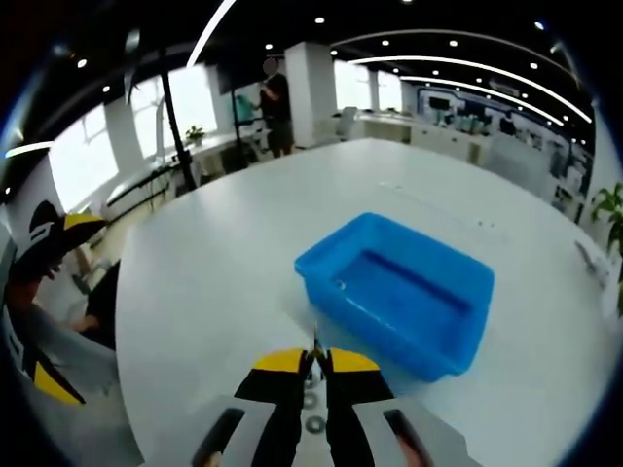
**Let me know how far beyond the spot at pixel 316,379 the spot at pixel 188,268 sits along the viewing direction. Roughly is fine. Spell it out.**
five inches

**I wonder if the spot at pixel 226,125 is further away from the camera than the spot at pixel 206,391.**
yes

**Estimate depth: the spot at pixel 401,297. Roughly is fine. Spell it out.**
eight inches

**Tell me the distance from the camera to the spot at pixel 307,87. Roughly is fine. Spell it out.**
one hundred one inches

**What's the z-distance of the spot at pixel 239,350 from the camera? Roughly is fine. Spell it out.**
seven inches

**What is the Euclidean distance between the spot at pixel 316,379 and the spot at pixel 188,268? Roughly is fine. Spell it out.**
ten inches

